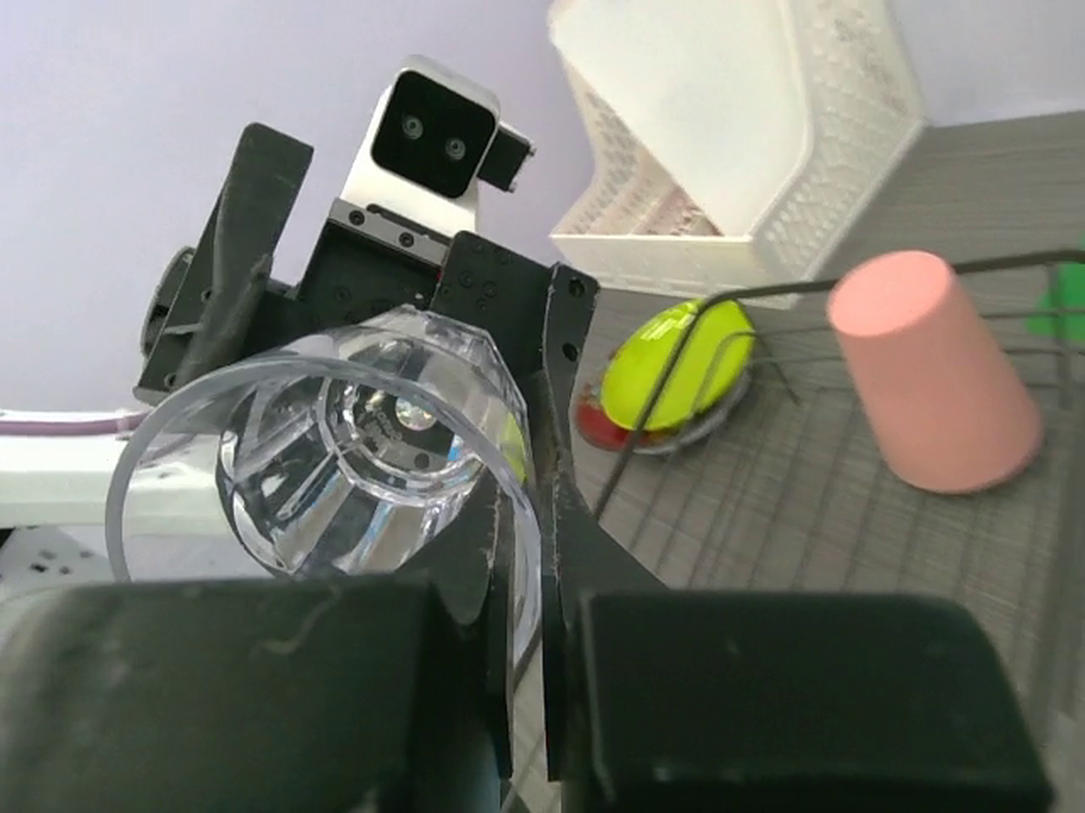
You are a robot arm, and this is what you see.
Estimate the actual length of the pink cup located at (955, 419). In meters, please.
0.147m
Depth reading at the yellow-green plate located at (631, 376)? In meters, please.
0.623m
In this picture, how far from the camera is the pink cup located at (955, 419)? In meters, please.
0.350m
